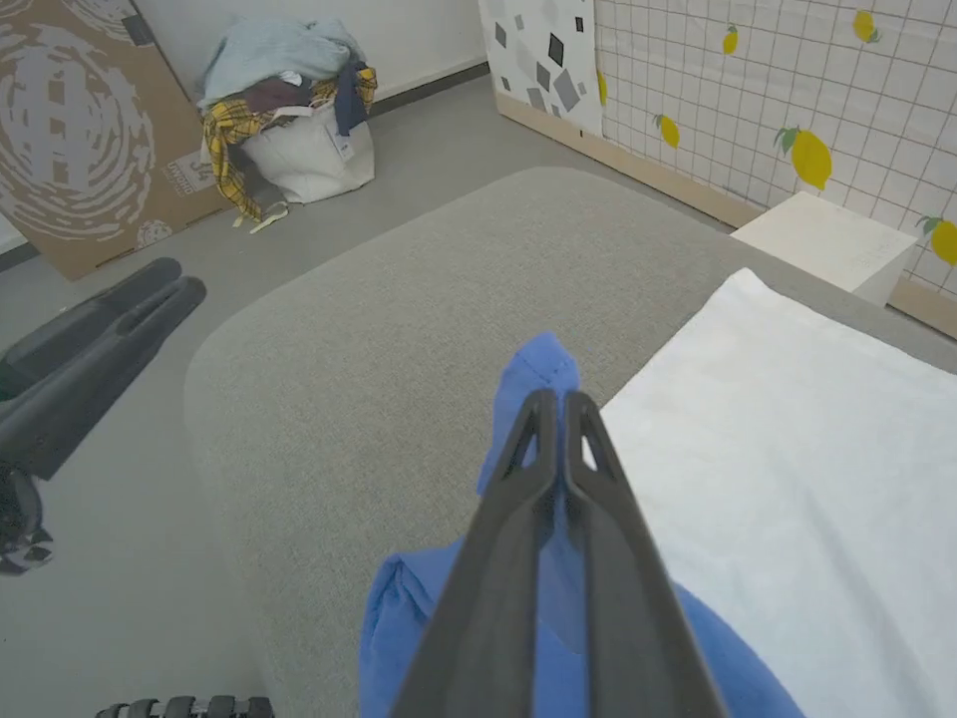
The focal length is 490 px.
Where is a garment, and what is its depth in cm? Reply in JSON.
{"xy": [267, 48], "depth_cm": 127.4}
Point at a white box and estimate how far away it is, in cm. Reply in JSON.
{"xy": [834, 242], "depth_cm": 80.5}
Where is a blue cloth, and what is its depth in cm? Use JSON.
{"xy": [414, 571], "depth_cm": 27.2}
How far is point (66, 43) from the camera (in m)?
1.116
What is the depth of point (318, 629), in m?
0.281
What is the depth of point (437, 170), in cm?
154.1
